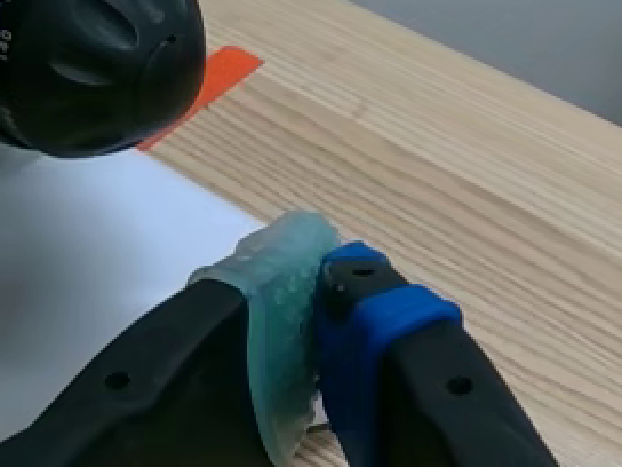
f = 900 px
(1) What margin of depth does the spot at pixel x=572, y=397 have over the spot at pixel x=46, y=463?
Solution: 0.20 m
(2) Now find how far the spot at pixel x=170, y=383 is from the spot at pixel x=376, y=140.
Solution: 0.28 m
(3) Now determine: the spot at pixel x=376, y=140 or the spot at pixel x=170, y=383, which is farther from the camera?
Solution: The spot at pixel x=376, y=140
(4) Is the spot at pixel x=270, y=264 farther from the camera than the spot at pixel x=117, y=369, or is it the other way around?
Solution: The spot at pixel x=270, y=264
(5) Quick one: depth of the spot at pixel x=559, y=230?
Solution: 0.33 m
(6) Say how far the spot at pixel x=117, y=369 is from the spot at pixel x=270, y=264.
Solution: 0.03 m
